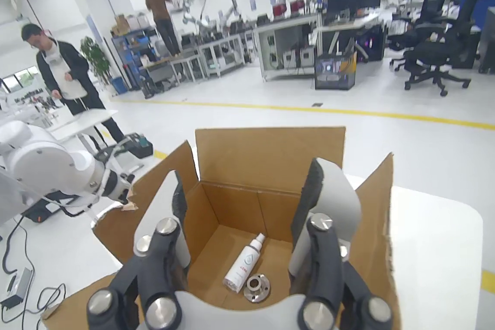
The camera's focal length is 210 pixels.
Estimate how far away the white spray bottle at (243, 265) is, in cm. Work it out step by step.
Physical span ≈ 13.7 cm
Opposite edges: (229, 288), (264, 235)
Span in pixels = √((264 − 229)² + (288 − 235)²) = 64 px
Distance = focal length × physical span / span in pixels = 210 × 13.7 / 64 = 45.0 cm
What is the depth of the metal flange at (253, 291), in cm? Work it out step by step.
Physical span ≈ 5.5 cm
Opposite edges: (246, 299), (267, 278)
Span in pixels = √((267 − 246)² + (299 − 278)²) = 30 px
Distance = focal length × physical span / span in pixels = 210 × 5.5 / 30 = 38.5 cm
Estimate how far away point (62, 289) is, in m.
1.25
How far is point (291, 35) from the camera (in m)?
3.31
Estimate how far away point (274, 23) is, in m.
3.19
